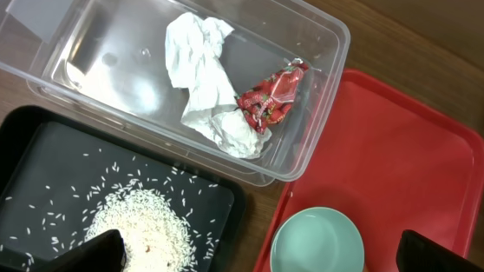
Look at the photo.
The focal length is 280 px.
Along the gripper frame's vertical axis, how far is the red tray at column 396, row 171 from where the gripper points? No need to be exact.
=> The TCP, moving up or down in gripper coordinates to center on the red tray at column 396, row 171, needs to go 15 cm down.
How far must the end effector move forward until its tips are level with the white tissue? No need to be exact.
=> Measured along the approach axis, the fingertips are short of the white tissue by 29 cm.
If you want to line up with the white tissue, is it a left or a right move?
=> To grasp the white tissue, the jaws have to slide left.
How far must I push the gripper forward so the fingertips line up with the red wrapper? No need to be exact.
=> The fingertips would come level with the red wrapper after a forward move of 27 cm.
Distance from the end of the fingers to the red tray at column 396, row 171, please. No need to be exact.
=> The red tray lies roughly 38 cm from the fingertips.
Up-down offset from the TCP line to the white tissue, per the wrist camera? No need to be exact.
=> The up/down offset of the white tissue from the tool axis, in the tool frame, is 4 cm up.
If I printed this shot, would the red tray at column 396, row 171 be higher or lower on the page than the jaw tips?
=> The red tray at column 396, row 171 is higher in the shot.
